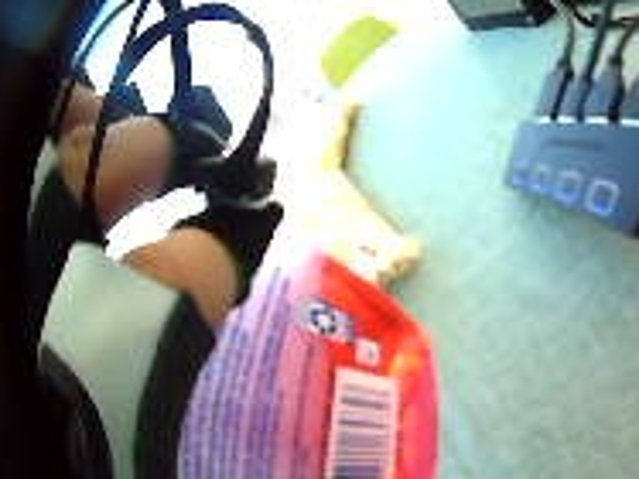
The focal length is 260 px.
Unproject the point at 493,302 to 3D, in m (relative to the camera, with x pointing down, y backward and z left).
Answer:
(0.035, -0.113, -0.089)

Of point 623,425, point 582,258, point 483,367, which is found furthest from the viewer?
point 483,367

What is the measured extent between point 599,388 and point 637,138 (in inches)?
4.15

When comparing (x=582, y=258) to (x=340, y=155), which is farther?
(x=340, y=155)

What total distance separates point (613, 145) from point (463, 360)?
0.131m

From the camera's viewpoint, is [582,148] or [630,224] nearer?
[630,224]

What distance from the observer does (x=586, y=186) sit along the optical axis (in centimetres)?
6.0

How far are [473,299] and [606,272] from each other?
75 millimetres

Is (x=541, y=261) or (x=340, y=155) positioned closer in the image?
(x=541, y=261)

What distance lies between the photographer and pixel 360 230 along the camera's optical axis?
0.192 m

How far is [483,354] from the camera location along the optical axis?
10.9 cm

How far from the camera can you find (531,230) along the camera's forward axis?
4.11 inches

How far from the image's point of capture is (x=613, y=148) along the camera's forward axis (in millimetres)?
47

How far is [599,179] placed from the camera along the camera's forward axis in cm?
5.3

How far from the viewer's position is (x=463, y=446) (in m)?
0.099

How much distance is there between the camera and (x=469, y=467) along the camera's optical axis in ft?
0.299

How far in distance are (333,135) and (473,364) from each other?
1.112 ft

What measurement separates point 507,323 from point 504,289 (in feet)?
0.063

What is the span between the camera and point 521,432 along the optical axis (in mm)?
76

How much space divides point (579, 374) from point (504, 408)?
42 millimetres

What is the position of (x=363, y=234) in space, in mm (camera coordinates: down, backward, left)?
(-4, -188, -31)

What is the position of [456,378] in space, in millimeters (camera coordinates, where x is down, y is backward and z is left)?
(79, -119, -69)

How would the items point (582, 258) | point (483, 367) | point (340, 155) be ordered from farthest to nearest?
point (340, 155), point (483, 367), point (582, 258)
